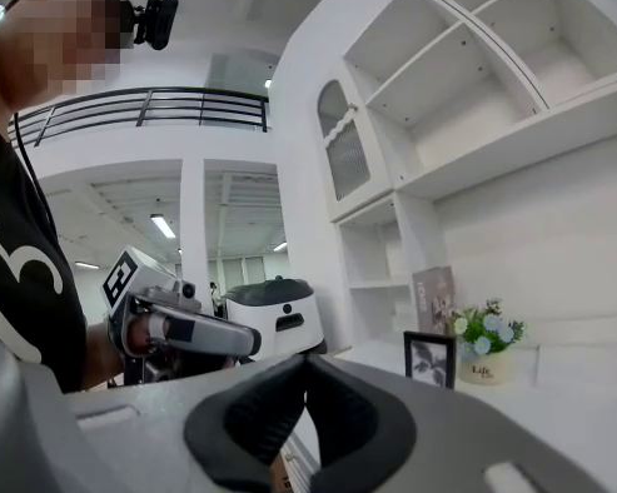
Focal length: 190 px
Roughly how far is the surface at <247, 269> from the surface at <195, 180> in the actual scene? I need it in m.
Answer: 2.59
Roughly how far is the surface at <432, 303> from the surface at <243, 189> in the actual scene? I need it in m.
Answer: 2.97
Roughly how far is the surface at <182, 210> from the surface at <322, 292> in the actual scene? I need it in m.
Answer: 1.39
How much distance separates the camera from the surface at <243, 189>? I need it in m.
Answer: 2.85
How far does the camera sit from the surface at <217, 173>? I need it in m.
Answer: 2.15
